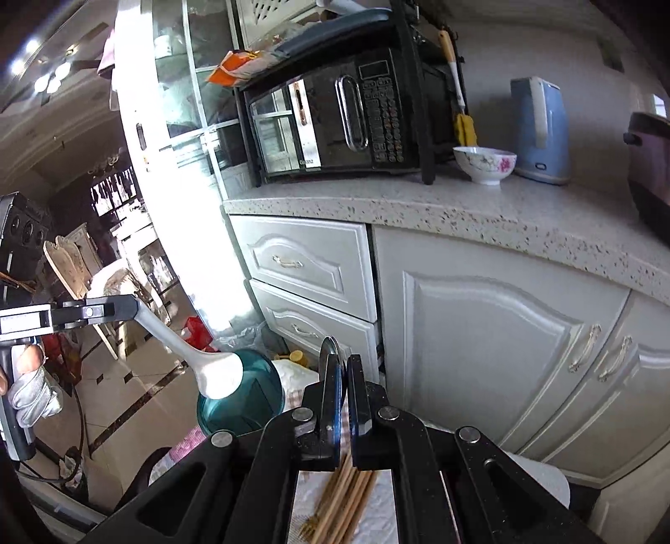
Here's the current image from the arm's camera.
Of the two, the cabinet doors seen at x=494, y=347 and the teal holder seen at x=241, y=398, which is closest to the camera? teal holder
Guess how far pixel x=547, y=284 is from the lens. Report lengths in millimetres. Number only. 270
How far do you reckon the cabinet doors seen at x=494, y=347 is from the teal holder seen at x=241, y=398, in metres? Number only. 0.421
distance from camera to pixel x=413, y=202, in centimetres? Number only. 33.1
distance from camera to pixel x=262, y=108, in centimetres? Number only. 51.4
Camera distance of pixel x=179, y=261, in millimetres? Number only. 631
